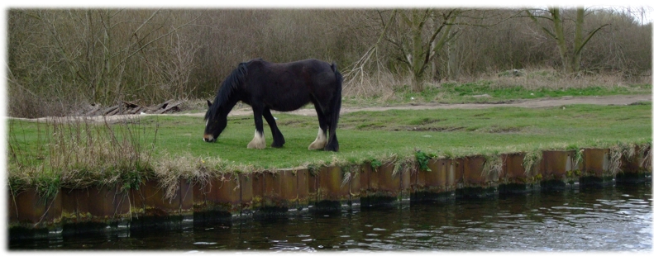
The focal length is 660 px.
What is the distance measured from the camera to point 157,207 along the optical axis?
29.9ft

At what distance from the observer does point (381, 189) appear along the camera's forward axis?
10.8 metres

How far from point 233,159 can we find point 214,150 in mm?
1177

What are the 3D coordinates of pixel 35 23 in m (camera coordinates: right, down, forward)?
(-12.97, -4.66, 29.26)

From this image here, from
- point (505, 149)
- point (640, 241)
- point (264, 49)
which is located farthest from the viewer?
point (264, 49)

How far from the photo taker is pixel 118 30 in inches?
1190

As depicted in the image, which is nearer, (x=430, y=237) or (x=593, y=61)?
(x=430, y=237)

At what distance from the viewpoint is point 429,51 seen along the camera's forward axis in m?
30.9

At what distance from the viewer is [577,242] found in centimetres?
834

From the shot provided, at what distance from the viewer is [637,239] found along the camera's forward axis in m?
8.51

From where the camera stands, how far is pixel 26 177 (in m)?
8.35

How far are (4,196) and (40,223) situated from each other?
0.55 metres

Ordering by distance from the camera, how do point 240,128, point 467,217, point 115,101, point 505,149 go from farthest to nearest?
1. point 115,101
2. point 240,128
3. point 505,149
4. point 467,217

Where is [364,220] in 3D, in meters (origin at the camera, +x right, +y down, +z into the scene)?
(0.55, 1.38, 9.70)

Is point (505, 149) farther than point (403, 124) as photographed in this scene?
No

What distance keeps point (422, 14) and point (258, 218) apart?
21964 mm

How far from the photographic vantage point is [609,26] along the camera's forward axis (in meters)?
37.6

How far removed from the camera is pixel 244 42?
3533cm

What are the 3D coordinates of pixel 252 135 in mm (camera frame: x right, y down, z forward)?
(-1774, 168, 15644)

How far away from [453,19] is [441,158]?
20.5 metres

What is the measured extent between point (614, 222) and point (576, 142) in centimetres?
421

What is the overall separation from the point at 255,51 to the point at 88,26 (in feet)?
31.4

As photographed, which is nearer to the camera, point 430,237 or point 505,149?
point 430,237
